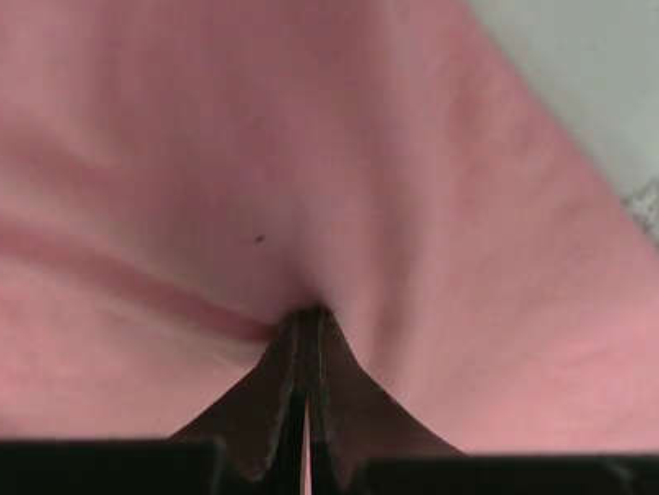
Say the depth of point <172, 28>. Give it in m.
Point <172, 28> sits about 0.110 m away.

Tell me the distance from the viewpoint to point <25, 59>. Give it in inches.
Estimated at 4.1 in.

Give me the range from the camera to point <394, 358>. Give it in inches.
6.2 in or so.

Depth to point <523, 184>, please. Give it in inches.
Looks like 5.7 in.

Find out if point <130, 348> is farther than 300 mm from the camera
No.

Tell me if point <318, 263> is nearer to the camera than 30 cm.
Yes.

